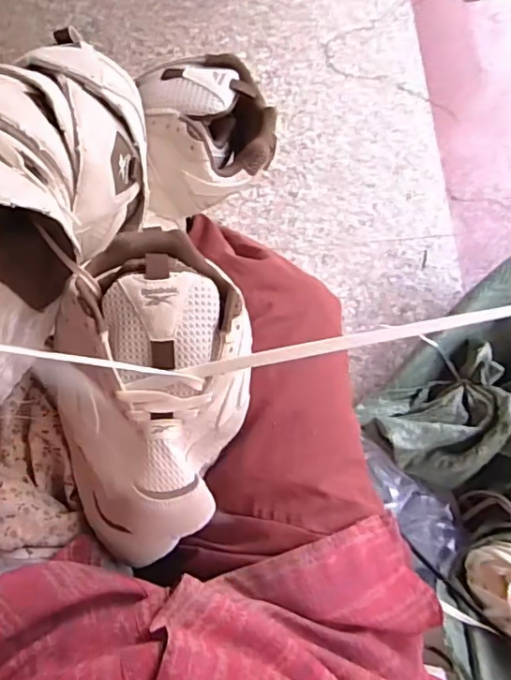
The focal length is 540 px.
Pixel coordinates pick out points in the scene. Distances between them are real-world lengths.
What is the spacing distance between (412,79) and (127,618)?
3.217 feet

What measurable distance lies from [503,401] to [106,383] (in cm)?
52.8

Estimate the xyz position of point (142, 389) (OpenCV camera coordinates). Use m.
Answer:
(-0.078, 0.034, 0.341)

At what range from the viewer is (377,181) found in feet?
3.120

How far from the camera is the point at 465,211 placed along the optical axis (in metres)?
0.960

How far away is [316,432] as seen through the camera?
0.420 m

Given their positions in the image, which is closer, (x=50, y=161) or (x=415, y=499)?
(x=50, y=161)

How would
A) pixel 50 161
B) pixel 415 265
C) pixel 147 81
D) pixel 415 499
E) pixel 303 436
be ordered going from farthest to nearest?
1. pixel 415 265
2. pixel 415 499
3. pixel 147 81
4. pixel 303 436
5. pixel 50 161

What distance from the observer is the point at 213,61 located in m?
0.482

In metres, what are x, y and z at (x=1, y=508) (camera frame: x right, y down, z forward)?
(-0.183, 0.121, 0.344)

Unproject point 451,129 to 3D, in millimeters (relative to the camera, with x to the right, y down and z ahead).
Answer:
(295, -336, 1013)

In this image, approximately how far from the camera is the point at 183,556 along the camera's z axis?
401 millimetres

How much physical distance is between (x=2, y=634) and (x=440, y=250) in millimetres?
836

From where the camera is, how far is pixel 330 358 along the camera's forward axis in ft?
1.450

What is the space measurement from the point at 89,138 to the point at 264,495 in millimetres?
290

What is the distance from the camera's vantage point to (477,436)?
0.699 metres

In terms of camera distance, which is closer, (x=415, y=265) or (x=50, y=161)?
(x=50, y=161)

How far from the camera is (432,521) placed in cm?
74.2

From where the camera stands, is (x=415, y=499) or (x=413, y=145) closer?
(x=415, y=499)

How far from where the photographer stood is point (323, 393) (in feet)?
1.419

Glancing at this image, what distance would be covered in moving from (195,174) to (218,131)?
0.080 m

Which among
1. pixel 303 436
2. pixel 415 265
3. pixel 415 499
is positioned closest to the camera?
pixel 303 436

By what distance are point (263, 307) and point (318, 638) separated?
0.243 m
